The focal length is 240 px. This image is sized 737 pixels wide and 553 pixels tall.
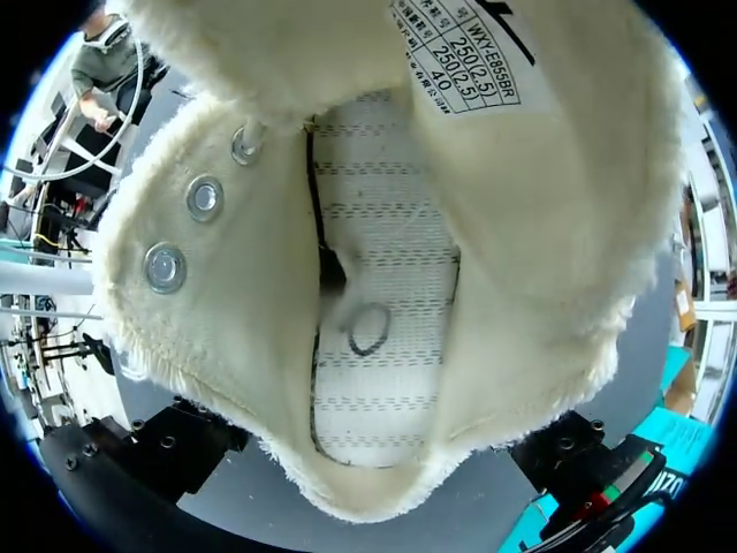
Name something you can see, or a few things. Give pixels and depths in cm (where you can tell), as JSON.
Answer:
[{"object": "labelled tongue", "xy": [461, 57]}, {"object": "stitched white footbed", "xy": [381, 311], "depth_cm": 11.4}]

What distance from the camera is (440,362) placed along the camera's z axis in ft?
0.363

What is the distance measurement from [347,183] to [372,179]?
0.013 metres

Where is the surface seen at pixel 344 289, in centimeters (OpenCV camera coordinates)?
(-1.2, 0.8, 11.5)

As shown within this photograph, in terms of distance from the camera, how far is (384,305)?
0.375 ft

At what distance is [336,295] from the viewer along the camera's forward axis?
0.378 ft

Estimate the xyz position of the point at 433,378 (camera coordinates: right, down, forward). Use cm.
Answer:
(3.1, 5.2, 11.0)

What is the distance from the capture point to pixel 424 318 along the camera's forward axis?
11.3 centimetres

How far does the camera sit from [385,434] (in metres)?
0.107

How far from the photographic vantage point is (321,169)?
0.119 metres

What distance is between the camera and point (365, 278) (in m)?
0.115

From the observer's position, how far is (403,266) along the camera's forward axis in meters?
0.115

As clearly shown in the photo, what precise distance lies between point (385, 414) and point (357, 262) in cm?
7.8

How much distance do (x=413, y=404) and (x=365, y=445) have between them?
3.6 centimetres
